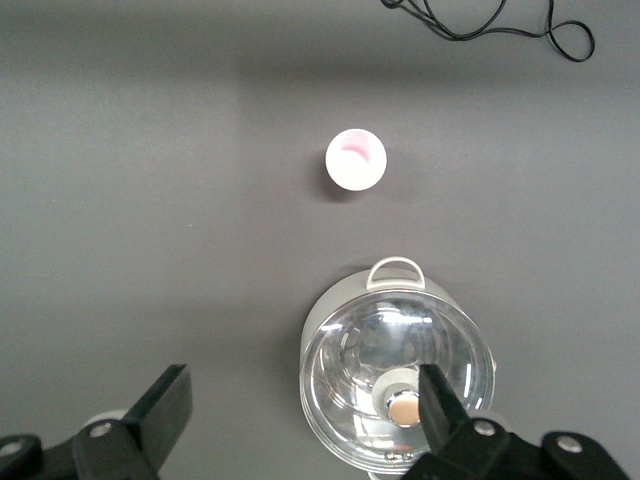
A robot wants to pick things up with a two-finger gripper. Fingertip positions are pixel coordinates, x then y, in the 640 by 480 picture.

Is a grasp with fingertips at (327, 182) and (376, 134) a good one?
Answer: Yes

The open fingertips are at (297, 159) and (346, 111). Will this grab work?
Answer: No

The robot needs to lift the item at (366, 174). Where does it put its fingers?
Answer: [[331, 136], [378, 184]]

